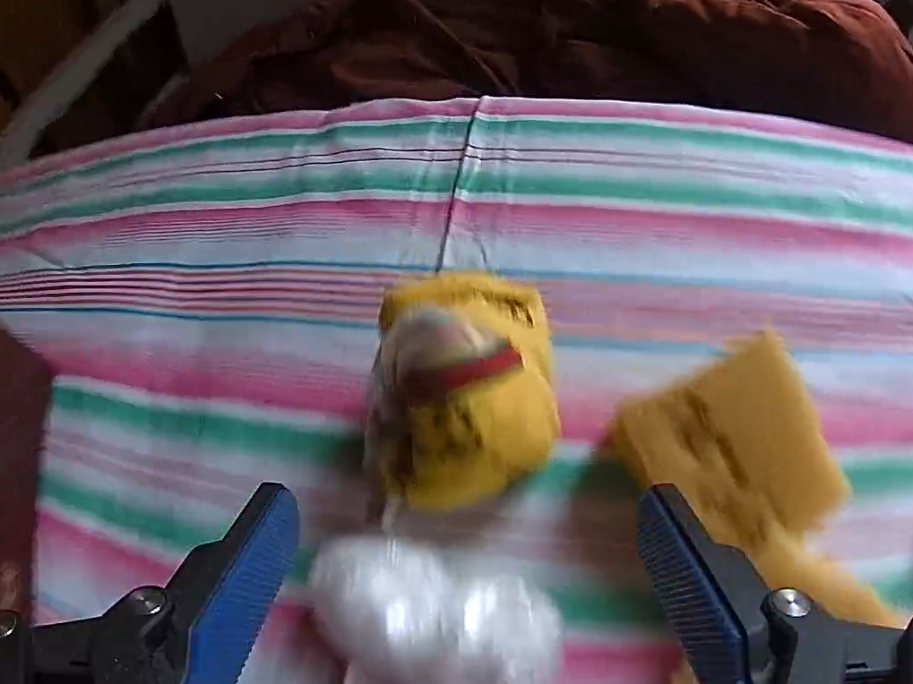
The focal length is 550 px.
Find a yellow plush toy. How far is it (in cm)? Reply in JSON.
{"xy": [469, 393], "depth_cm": 14.6}
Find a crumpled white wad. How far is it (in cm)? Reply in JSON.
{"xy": [434, 619], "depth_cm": 12.8}
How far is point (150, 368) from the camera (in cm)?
22.8
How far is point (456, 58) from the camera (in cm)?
47.5
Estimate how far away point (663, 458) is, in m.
0.151
